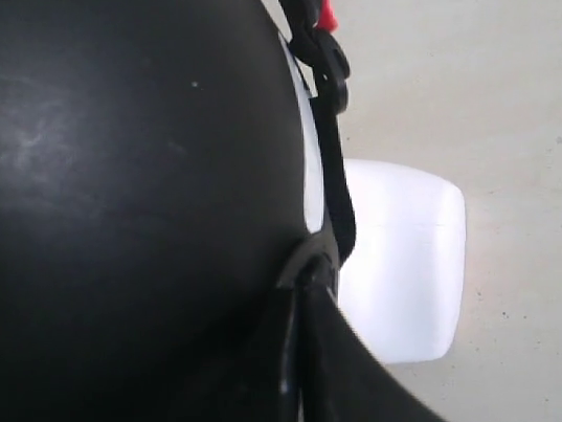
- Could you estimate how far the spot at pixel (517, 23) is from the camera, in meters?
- 0.372 m
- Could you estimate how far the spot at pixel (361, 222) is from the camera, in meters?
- 0.331 m
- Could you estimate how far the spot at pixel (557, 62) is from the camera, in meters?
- 0.352 m
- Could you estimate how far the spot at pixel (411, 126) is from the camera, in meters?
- 0.410 m
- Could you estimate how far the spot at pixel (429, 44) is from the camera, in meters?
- 0.411 m
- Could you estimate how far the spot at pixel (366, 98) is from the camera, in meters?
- 0.439 m
